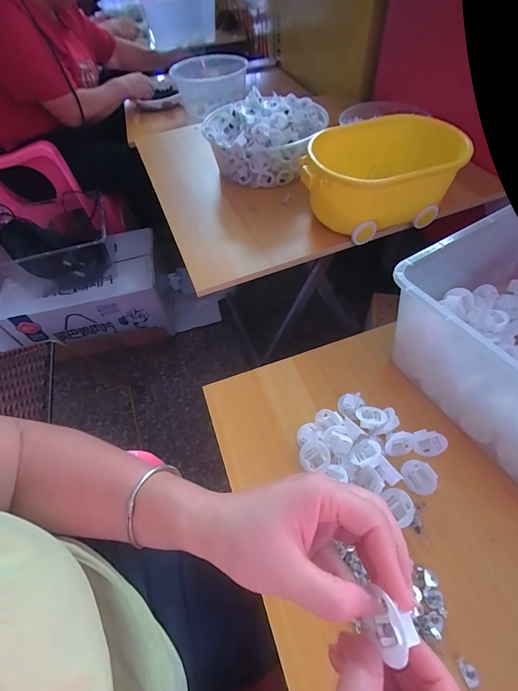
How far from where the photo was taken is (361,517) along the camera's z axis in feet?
0.581

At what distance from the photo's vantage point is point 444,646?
256 millimetres

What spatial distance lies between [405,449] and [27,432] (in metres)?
0.369

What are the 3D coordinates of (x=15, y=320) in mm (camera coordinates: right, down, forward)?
(-789, -82, 1023)

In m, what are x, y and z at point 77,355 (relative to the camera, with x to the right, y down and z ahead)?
(-0.641, 0.034, 1.115)

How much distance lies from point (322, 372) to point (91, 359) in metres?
0.969

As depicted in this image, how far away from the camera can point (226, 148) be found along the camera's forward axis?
0.640 metres

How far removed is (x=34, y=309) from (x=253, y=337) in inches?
28.32

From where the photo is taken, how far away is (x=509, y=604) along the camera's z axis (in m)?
0.277

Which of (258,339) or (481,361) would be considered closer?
(481,361)

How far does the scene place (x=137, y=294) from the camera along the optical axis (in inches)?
38.79

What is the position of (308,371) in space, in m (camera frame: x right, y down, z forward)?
(0.069, 0.036, 0.439)

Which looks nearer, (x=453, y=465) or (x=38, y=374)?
(x=453, y=465)

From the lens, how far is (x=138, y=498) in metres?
0.218

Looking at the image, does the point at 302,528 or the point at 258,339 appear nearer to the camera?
the point at 302,528

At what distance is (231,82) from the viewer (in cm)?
154.6

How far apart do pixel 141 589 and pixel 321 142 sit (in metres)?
0.684

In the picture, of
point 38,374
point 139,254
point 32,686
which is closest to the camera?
point 32,686

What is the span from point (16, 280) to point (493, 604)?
52.45 inches

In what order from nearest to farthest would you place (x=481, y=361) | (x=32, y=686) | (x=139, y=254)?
(x=32, y=686) → (x=481, y=361) → (x=139, y=254)

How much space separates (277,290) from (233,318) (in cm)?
21.3

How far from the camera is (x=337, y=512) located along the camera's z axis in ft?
0.592

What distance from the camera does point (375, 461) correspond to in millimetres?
320
